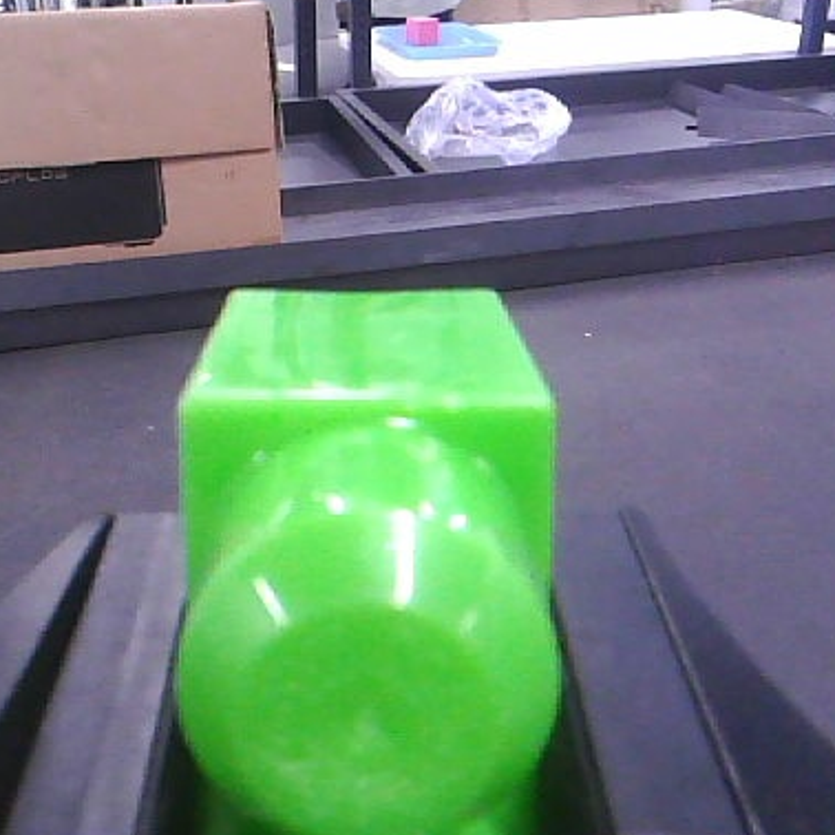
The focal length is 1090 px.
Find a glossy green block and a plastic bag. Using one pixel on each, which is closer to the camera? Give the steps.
Glossy green block: pixel (367, 650), depth ≈ 7.6 cm
Plastic bag: pixel (471, 120), depth ≈ 174.1 cm
Compare the depths: 7.6 < 174.1
Closer to the camera: glossy green block
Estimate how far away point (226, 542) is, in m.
0.083
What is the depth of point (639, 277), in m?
1.076
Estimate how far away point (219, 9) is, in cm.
90.5
